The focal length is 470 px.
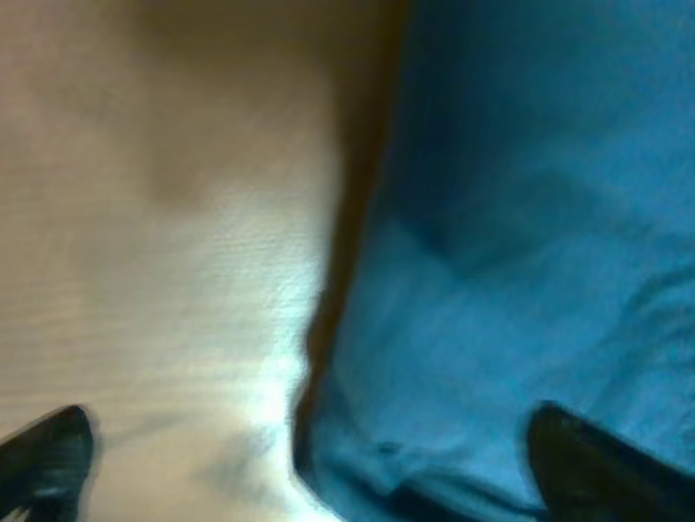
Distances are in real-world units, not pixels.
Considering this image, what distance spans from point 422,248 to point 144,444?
0.141m

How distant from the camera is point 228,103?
158 millimetres

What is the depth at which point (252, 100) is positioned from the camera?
6.26 inches

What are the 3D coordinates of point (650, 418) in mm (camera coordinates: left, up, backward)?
(-129, -67, -210)

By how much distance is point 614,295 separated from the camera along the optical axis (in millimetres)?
190

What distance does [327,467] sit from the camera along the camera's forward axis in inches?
7.62

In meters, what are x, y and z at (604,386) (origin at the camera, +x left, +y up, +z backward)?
(-0.106, -0.052, -0.202)

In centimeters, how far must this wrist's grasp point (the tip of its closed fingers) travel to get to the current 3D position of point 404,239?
9.1

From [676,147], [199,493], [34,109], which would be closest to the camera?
[34,109]

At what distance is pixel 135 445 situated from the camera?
0.192m

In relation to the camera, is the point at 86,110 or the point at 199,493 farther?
the point at 199,493

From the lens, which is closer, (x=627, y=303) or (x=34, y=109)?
(x=34, y=109)

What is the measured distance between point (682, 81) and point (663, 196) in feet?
0.128

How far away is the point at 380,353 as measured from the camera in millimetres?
179

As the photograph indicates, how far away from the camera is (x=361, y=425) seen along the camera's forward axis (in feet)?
0.612

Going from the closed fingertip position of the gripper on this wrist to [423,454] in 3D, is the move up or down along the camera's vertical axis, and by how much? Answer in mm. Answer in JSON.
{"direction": "down", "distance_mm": 44}

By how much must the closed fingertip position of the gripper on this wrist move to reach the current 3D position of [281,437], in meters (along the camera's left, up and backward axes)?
(0.020, -0.041, -0.103)

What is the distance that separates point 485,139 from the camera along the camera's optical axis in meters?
0.163

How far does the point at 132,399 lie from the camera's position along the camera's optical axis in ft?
0.610

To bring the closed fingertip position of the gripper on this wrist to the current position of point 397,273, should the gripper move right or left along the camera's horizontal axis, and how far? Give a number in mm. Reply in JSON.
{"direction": "right", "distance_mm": 26}

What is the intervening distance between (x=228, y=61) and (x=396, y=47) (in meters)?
0.057

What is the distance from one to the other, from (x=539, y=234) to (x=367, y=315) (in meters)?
0.069

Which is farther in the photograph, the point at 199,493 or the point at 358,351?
the point at 199,493

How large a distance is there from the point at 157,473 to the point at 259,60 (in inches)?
6.83

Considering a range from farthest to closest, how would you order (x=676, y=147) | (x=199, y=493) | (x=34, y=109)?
(x=199, y=493) > (x=676, y=147) > (x=34, y=109)

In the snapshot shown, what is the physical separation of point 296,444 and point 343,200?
4.18 inches

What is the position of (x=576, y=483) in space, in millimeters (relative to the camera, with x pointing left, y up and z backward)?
(-39, -38, -83)
